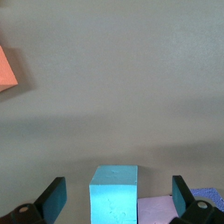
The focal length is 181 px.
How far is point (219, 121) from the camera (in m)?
0.27
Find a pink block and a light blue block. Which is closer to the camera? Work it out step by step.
Pink block: pixel (154, 210), depth ≈ 26.4 cm
Light blue block: pixel (113, 192), depth ≈ 23.1 cm
Depths: 23.1 < 26.4
Closer: light blue block
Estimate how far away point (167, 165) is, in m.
0.29
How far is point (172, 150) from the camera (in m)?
0.28
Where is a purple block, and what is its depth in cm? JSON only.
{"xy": [208, 195], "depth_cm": 27.4}
